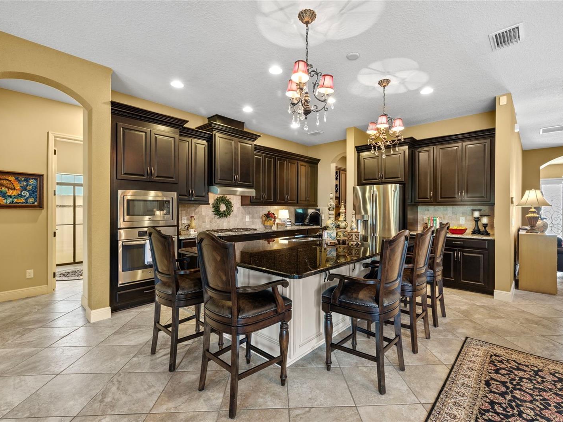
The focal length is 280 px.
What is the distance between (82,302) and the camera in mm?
3711

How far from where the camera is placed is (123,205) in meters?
3.48

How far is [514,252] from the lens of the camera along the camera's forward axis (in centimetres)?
480

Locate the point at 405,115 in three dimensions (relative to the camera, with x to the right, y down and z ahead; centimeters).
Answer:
(220, -169, 484)

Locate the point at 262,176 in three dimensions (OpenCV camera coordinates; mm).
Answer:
(-397, -724, 5784)

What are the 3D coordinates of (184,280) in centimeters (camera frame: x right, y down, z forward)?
(-82, 59, 236)

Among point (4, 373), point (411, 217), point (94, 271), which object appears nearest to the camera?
point (4, 373)

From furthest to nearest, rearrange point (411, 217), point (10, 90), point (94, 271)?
point (411, 217)
point (10, 90)
point (94, 271)

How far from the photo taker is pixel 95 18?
8.16ft

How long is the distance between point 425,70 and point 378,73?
54 cm

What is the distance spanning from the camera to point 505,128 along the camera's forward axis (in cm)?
391

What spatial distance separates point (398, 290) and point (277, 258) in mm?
961

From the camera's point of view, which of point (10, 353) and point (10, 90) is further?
point (10, 90)

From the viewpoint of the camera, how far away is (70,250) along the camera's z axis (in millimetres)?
6533

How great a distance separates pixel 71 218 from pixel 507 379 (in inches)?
320

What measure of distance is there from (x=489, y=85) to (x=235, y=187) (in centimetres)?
410

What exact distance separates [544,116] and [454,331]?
14.8 ft

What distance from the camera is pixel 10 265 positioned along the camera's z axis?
393cm

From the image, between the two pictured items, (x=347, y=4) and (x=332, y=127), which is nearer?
(x=347, y=4)

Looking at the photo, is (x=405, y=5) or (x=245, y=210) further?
(x=245, y=210)

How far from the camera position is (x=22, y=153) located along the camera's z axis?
4.06m

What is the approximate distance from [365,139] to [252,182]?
2.62 meters

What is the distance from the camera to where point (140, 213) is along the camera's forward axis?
143 inches
